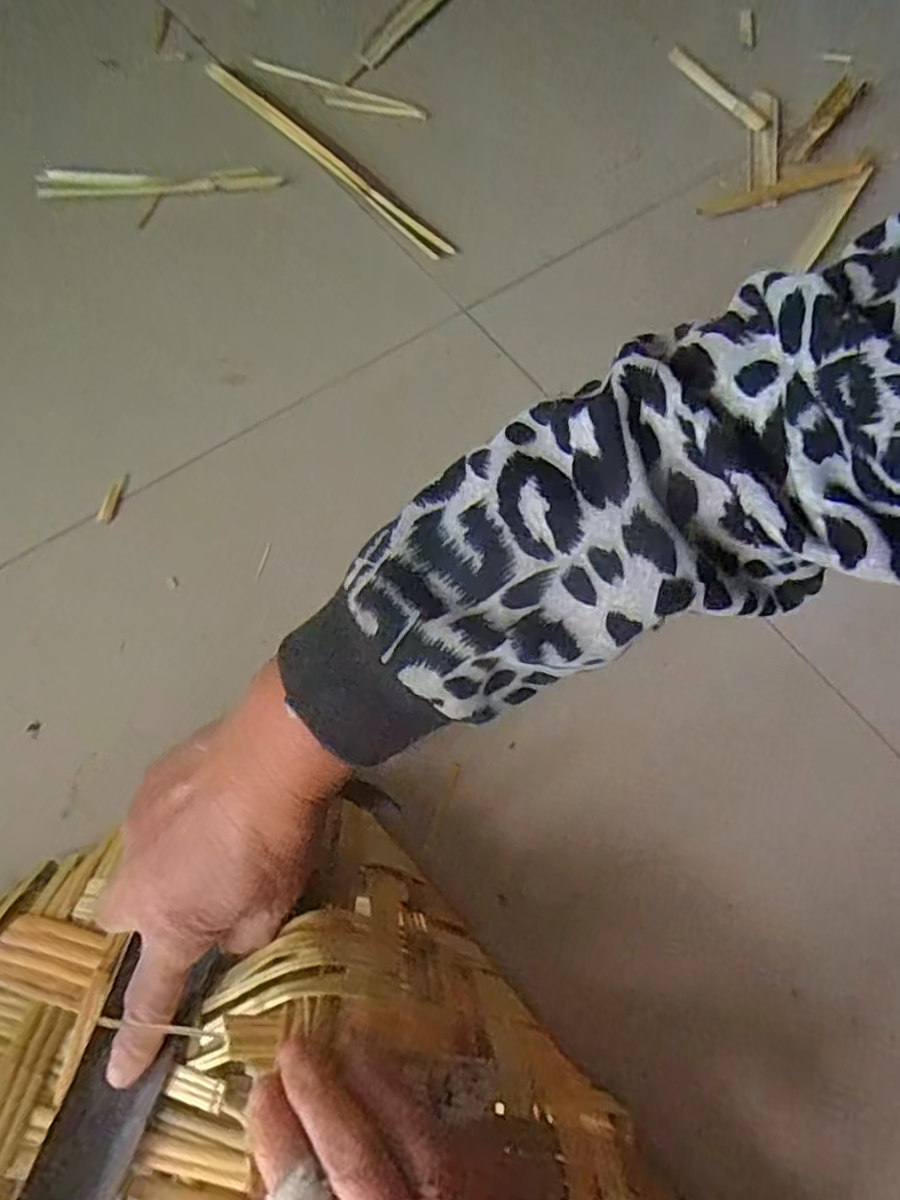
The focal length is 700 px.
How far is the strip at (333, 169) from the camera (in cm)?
57.2
